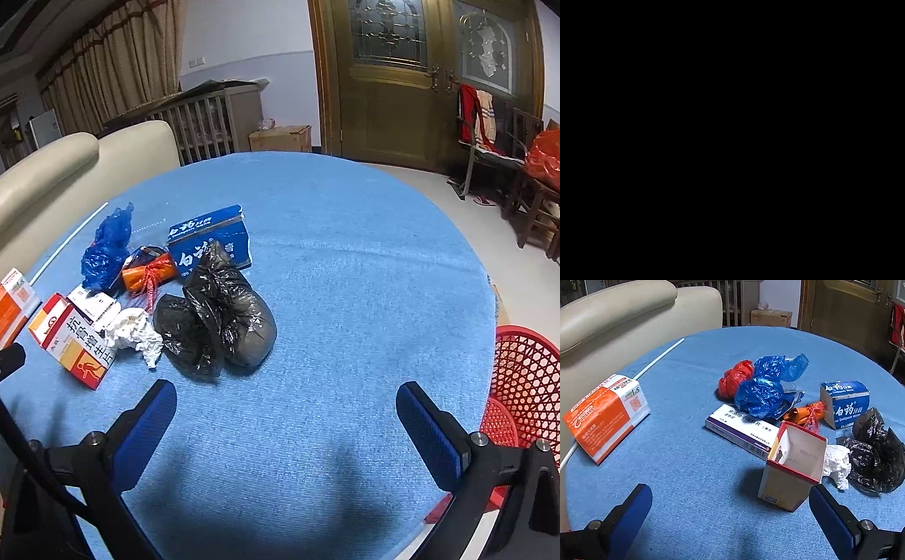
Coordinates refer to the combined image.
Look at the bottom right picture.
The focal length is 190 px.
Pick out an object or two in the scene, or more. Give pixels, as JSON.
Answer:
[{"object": "open box", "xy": [790, 467]}]

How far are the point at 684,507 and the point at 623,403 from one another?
166 millimetres

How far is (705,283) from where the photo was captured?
1.605 m

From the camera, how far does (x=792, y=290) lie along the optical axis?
1.866m

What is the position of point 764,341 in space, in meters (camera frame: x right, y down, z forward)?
(0.097, -0.240, 0.520)

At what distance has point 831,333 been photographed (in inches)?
81.86

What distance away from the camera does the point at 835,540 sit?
6.5cm

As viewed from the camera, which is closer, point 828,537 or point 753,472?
point 828,537

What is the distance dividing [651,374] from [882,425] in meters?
0.458

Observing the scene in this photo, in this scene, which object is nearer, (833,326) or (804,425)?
(804,425)

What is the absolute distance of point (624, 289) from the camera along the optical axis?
34.1cm

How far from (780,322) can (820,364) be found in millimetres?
1762

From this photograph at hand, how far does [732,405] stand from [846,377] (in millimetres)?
295

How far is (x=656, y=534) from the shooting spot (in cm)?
15.4

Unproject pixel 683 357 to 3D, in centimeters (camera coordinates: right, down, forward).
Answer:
(-12.5, -16.3, 45.0)

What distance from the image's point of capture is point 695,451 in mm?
236

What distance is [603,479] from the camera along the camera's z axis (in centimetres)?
19.9

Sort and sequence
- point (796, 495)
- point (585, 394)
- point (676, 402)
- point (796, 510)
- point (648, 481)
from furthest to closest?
point (585, 394) → point (676, 402) → point (648, 481) → point (796, 510) → point (796, 495)
